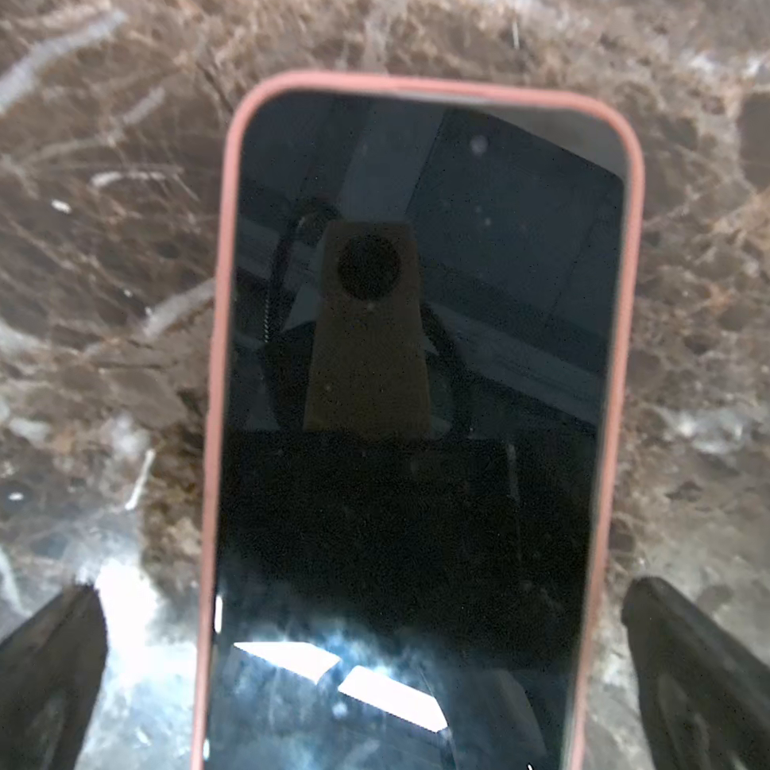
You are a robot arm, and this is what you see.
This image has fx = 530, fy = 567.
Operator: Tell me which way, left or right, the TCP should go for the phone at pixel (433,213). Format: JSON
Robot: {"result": "right"}
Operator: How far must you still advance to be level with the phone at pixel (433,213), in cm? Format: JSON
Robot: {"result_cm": 3}
